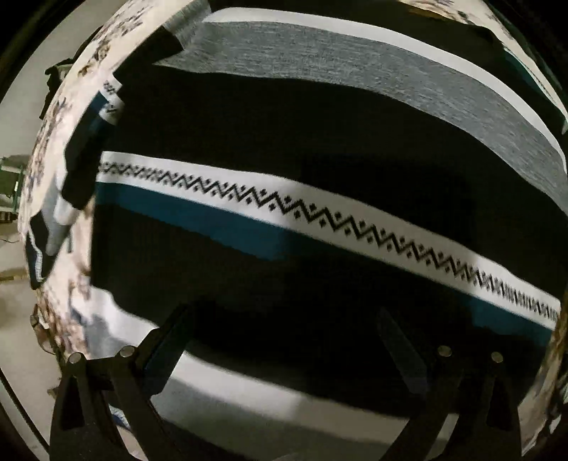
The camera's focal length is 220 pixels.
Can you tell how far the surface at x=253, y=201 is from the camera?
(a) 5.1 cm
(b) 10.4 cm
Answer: b
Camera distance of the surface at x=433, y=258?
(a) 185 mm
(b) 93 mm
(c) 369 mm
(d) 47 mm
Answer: b
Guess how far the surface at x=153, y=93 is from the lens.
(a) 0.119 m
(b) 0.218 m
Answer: a
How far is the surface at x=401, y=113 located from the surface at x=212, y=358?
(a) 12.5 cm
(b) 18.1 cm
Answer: b
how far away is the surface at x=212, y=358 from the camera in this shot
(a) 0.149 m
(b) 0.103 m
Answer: b
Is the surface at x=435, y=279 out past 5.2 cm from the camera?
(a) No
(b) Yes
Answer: b
